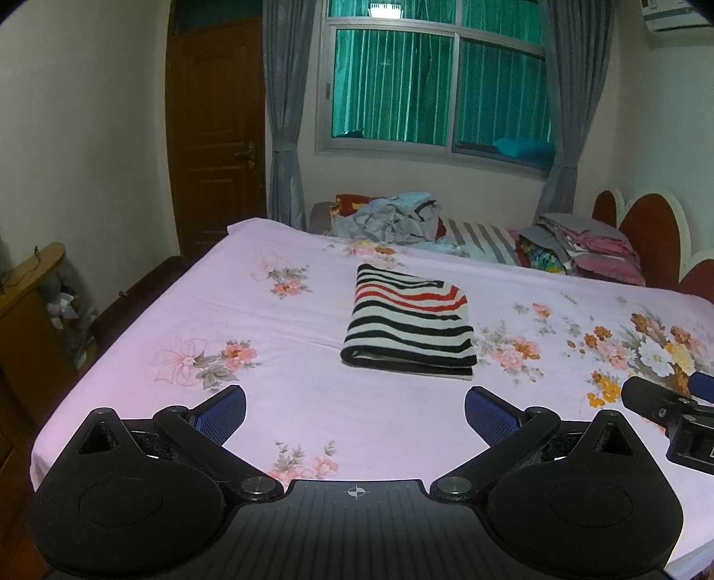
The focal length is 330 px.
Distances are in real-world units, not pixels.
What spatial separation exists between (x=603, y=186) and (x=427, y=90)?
4.688 ft

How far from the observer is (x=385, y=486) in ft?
0.200

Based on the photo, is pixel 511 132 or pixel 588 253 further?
pixel 511 132

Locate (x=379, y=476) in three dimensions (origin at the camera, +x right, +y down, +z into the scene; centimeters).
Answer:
(2.6, 20.4, 37.0)

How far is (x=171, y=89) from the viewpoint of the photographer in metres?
1.795

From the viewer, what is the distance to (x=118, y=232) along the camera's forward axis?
6.147 feet

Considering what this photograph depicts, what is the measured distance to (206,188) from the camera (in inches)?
86.53

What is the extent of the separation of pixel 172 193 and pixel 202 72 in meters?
0.985

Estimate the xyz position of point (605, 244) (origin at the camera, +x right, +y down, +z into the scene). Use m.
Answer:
(1.176, -0.308, 1.241)

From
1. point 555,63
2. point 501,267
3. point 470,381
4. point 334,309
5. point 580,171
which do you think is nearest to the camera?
point 470,381

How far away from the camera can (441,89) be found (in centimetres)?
181.9

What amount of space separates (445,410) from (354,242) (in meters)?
0.593

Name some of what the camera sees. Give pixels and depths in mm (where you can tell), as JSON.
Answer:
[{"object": "folded striped cloth", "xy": [408, 329], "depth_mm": 566}, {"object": "pink floral bed sheet", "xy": [276, 392], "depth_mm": 471}, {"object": "air conditioner", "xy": [674, 15]}]

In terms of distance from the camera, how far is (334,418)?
0.444 meters

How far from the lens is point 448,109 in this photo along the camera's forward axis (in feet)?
6.153

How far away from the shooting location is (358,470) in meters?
0.376

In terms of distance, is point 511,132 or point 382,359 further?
point 511,132

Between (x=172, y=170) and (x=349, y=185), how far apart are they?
140.2cm
